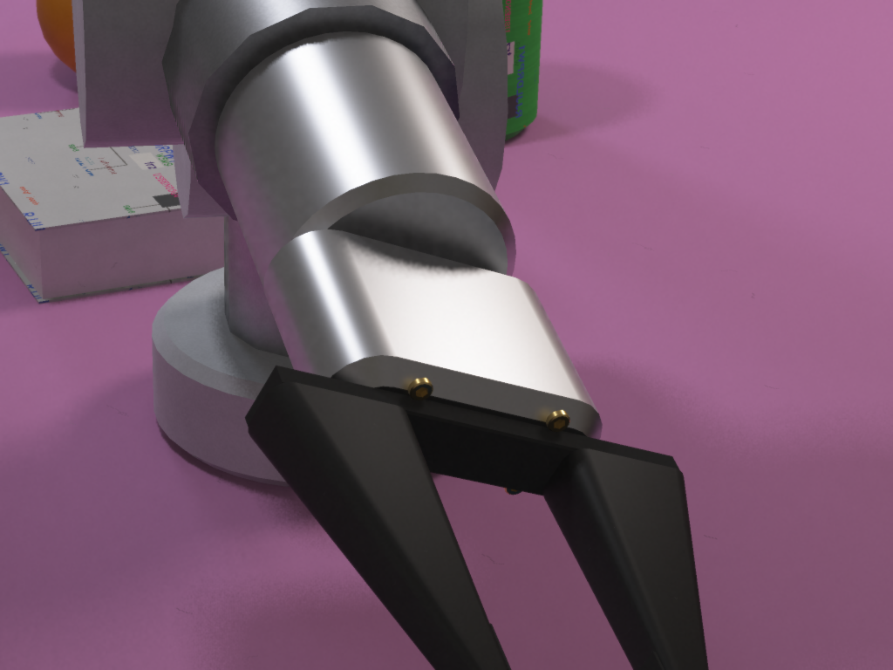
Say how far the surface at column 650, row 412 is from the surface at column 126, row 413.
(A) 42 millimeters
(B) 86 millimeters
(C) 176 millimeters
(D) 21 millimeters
(C)

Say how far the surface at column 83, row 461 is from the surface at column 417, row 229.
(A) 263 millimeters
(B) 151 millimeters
(A)

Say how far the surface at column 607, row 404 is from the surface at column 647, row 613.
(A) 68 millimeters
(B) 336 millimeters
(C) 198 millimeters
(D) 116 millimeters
(B)

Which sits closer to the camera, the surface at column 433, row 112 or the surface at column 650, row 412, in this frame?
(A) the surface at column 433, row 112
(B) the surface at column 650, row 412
(A)

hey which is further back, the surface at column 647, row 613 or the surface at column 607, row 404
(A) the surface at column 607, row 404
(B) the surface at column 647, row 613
(A)

